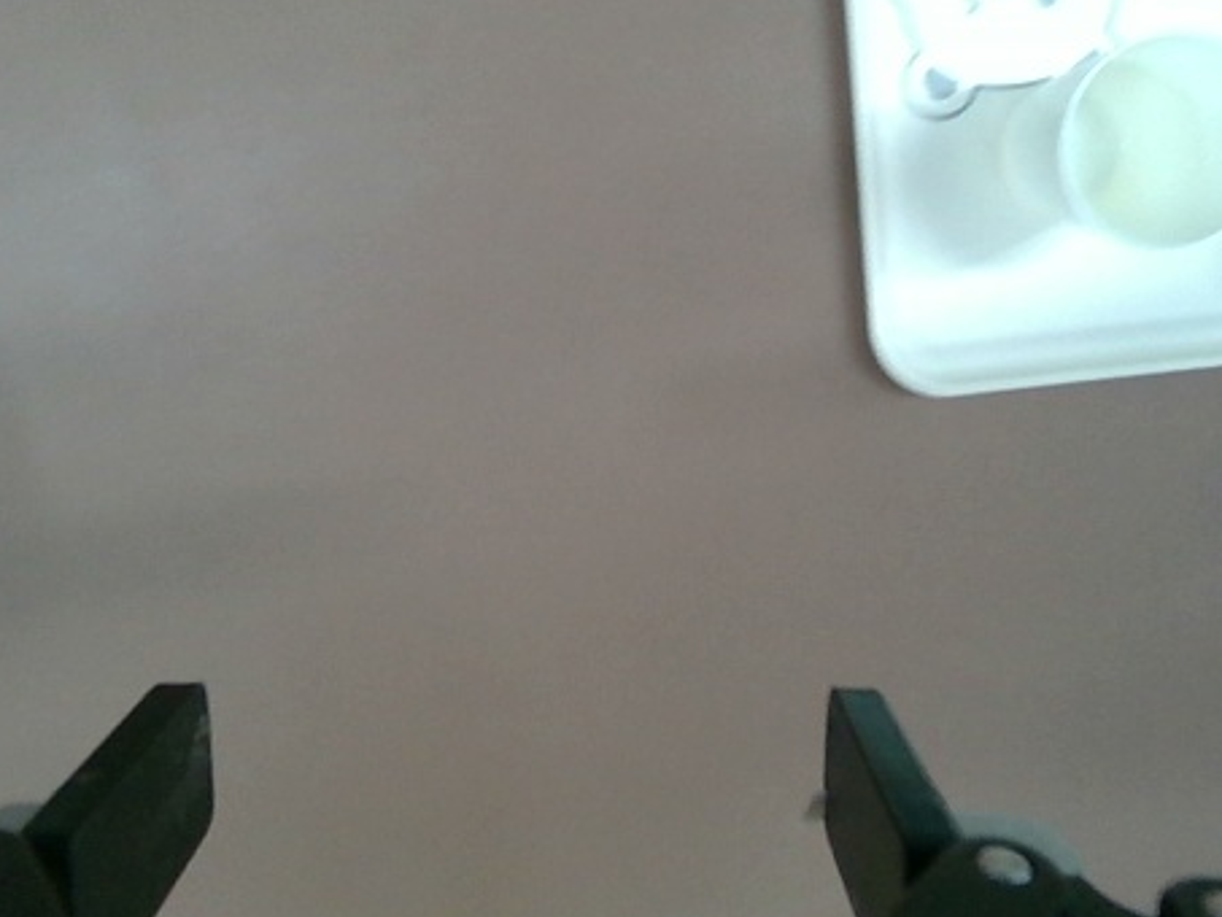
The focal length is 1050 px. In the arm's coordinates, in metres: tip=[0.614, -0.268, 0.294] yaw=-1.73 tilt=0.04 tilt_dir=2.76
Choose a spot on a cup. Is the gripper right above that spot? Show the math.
Cup: at (1147, 146)
Going straight down, the gripper lands at: (567, 400)
Gap right in the image ≈ 0.248 m
Gap up in the image ≈ 0.107 m
Image right, in the arm's axes = (cos(yaw), sin(yaw)) = (cos(-1.73), sin(-1.73)) = (-0.159, -0.987)
Image up, in the arm's axes = (-sin(yaw), cos(yaw)) = (0.987, -0.159)
Move = gap right × image right + gap up × image up = 0.248 × (-0.159, -0.987) + 0.107 × (0.987, -0.159) = (0.066, -0.262) m
Goal = tip + move = (0.614, -0.268) + (0.066, -0.262) = (0.680, -0.530) m
Distance to move = √(0.066² + (-0.262)²) = 0.270 m
Lined up (within 0.02 m)? 0.270 ≥ 0.02, so no
